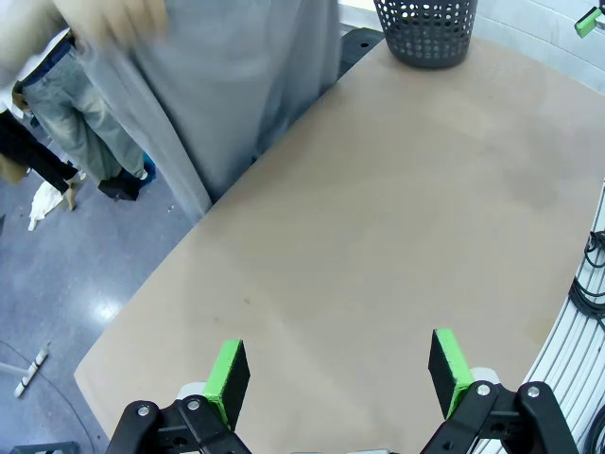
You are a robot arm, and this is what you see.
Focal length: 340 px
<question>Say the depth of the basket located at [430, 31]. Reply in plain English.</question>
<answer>Along the camera's viewing axis, the basket located at [430, 31] is 56.2 cm out.</answer>
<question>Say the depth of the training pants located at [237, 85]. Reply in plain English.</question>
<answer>Along the camera's viewing axis, the training pants located at [237, 85] is 50.4 cm out.</answer>
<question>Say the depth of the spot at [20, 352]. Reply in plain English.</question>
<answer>Along the camera's viewing axis, the spot at [20, 352] is 160.4 cm out.</answer>
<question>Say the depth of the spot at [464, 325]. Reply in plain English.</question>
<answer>Along the camera's viewing axis, the spot at [464, 325] is 42.3 cm out.</answer>
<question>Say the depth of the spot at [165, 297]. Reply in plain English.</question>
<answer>Along the camera's viewing axis, the spot at [165, 297] is 55.7 cm out.</answer>
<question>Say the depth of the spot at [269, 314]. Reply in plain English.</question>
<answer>Along the camera's viewing axis, the spot at [269, 314] is 50.0 cm out.</answer>
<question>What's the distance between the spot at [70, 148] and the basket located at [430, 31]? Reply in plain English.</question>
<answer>The spot at [70, 148] and the basket located at [430, 31] sit about 194.5 cm from each other.</answer>
